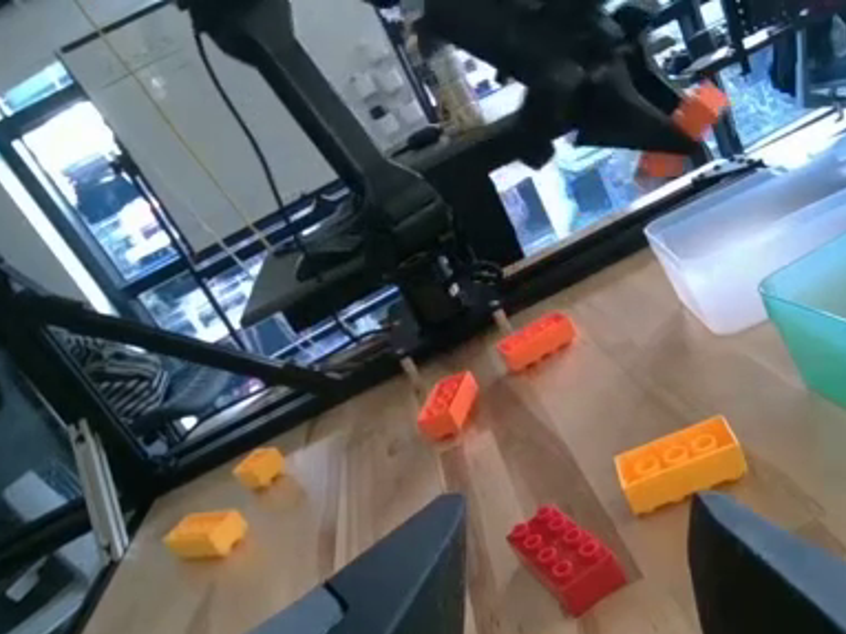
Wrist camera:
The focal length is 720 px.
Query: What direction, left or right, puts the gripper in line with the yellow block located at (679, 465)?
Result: Hmm, right.
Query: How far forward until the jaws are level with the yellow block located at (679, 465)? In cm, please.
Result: About 24.2 cm, forward only.
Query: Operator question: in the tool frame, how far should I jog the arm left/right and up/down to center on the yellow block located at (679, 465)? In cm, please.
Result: The gripper should go 7.1 cm right and 10.6 cm down.
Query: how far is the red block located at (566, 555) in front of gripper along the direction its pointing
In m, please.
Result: 0.208 m from the fingertips.
